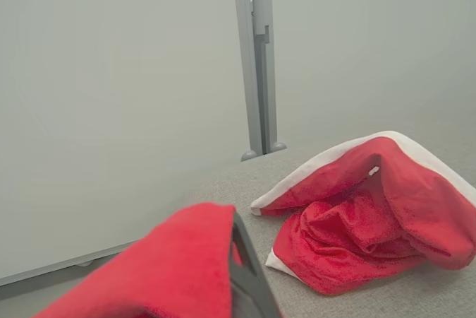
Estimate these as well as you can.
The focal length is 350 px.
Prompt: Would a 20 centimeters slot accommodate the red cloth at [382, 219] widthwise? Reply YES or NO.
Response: YES.

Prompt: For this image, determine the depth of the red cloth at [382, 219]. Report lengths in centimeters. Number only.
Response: 24.9

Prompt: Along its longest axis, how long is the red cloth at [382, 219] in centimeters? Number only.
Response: 15.1

